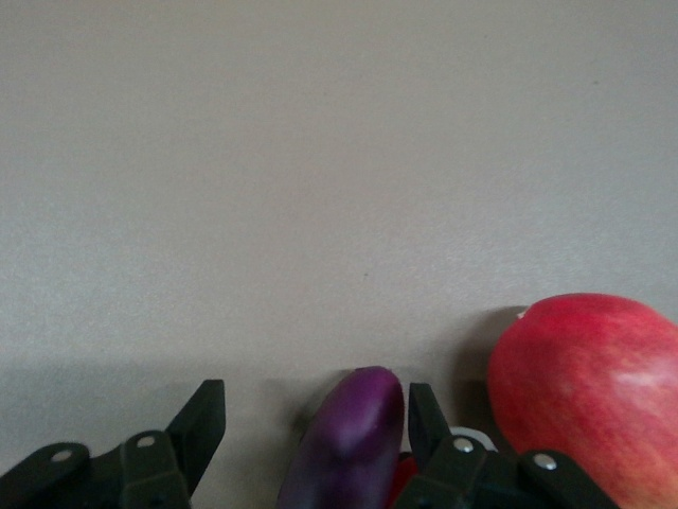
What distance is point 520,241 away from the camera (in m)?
0.199

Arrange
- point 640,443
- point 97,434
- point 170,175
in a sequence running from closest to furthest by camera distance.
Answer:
1. point 640,443
2. point 97,434
3. point 170,175

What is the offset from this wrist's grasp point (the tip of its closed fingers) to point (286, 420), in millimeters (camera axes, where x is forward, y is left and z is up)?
(14, 14, -8)

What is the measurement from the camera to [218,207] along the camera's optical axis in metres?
0.194

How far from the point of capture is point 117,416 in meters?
0.175

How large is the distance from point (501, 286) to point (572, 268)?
3.7 centimetres

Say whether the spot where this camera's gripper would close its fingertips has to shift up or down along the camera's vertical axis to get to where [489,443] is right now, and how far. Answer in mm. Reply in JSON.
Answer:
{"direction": "down", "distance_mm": 20}

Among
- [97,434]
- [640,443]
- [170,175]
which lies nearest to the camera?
[640,443]

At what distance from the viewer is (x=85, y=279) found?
18.4 cm

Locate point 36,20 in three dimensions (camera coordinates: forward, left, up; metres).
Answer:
(0.206, 0.154, 0.120)

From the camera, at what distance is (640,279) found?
199mm

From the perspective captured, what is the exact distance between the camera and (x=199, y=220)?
19.2 centimetres

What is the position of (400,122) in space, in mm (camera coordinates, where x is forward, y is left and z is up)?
(207, -30, 69)

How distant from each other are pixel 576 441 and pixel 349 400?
74mm

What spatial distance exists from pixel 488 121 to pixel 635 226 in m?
0.090

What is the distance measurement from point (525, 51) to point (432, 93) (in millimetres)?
59

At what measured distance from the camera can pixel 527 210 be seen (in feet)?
0.664

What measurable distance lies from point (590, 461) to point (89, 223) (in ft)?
0.716

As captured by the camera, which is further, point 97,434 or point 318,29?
point 318,29

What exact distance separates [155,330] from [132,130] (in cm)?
9.7

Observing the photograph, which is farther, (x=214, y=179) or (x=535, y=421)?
(x=214, y=179)

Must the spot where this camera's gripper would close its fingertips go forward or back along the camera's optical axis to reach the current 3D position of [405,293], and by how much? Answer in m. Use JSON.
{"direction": "forward", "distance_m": 0.027}

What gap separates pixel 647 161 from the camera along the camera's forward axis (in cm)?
21.1

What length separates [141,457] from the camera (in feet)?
0.342

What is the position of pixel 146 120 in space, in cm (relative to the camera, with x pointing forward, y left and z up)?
(20.0, 9.6, 6.8)

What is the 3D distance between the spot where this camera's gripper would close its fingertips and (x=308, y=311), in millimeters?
45
